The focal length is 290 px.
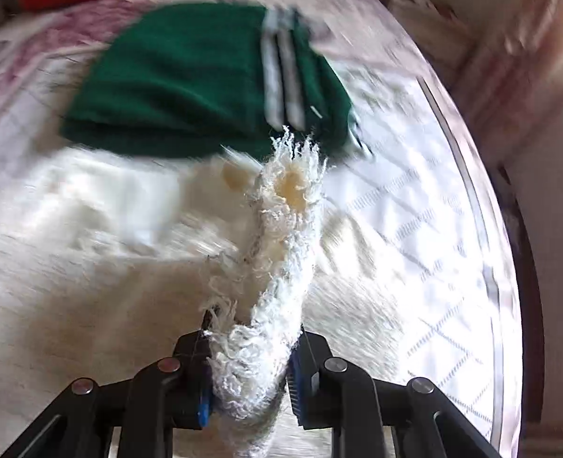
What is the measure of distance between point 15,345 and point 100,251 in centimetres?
14.5

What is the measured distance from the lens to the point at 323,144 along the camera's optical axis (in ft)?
1.015

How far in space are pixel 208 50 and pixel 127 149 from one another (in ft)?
0.571

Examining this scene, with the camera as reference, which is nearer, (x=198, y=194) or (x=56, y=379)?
(x=56, y=379)

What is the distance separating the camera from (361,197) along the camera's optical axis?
33.5 cm

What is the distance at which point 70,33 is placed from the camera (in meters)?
0.456

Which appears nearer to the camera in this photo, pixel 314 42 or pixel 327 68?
pixel 327 68

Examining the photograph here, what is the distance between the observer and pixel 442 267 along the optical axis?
1.028ft

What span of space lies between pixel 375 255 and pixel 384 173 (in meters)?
0.127

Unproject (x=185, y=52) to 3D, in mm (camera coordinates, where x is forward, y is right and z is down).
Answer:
(321, -122, -241)

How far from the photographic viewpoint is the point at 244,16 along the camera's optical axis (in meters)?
0.364

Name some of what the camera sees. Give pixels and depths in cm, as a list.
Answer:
- jacket [69, 286]: 21.9 cm
- folded green garment [201, 78]: 30.4 cm
- bed [436, 252]: 32.1 cm

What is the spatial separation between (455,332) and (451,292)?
0.159 ft

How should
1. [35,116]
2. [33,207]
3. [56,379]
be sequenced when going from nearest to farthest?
[56,379] → [33,207] → [35,116]

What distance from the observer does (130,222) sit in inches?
10.65

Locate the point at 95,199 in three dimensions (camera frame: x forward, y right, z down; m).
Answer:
(0.267, -0.202, -0.034)

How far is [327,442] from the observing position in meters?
0.197

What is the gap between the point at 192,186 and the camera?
0.299 meters
